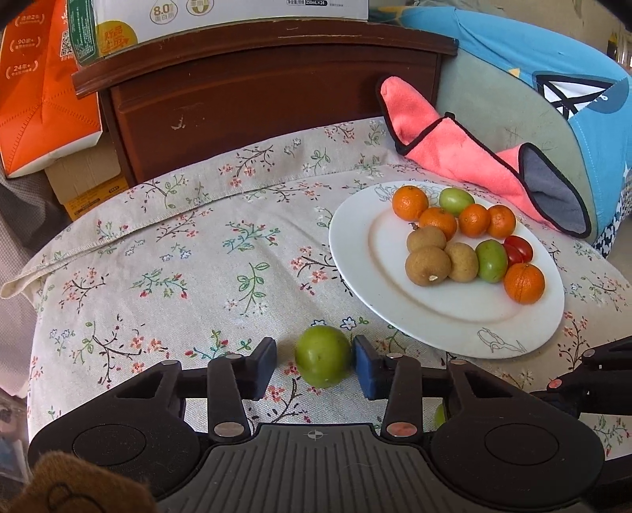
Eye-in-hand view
The loose green fruit located at (323, 361) — how wide is it in reality? Answer in inches. Just the number.

1.1

In terms of distance to the camera, which is greater: the loose green fruit located at (323, 361) or the dark wooden cabinet located at (257, 99)?

dark wooden cabinet

Where along the depth axis is the white plate located at (454, 316), counting from the camera? Answer in inches. Just the number.

6.9

